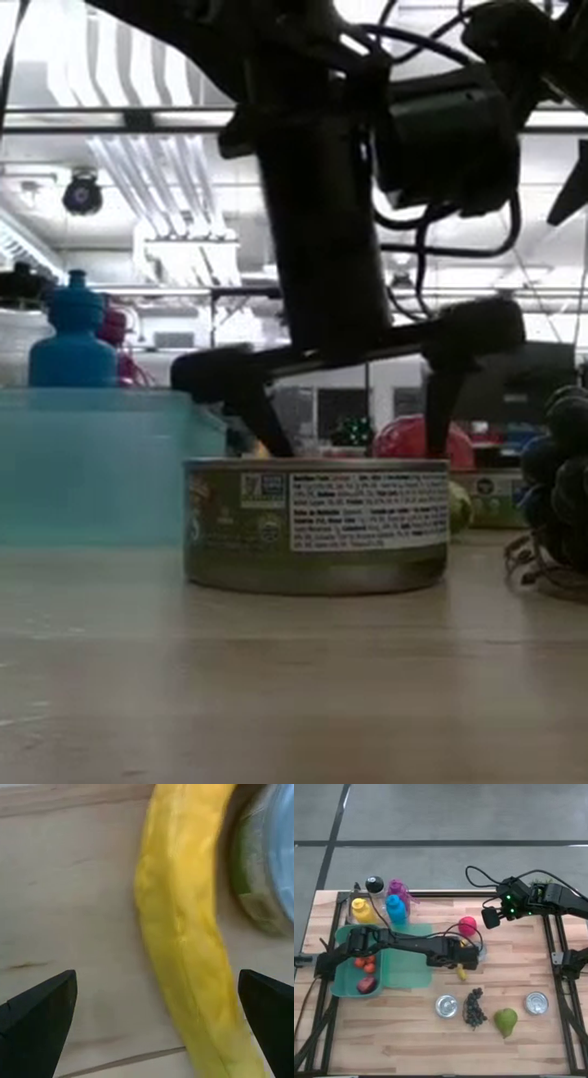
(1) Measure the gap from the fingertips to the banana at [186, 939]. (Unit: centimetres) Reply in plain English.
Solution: Something like 2.6 centimeters.
